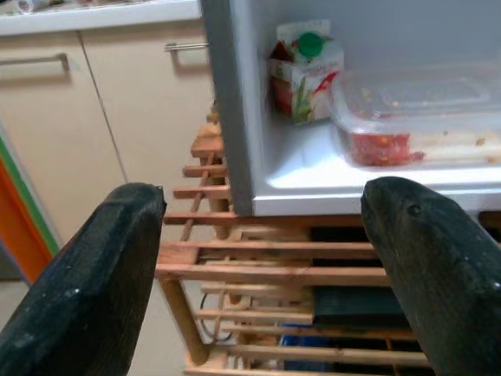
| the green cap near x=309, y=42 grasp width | 2.7 cm |
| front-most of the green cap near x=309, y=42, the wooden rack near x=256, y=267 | the wooden rack |
